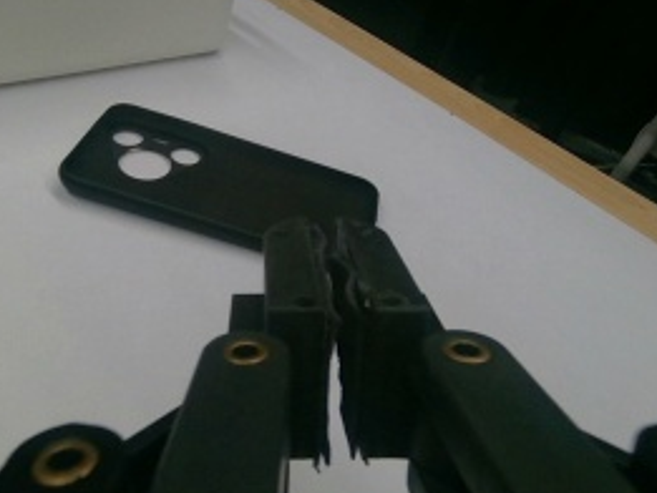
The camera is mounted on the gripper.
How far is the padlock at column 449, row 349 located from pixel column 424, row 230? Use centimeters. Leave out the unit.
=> no padlock in view
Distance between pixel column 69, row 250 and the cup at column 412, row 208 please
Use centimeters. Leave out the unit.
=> not in view
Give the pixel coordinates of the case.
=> column 212, row 184
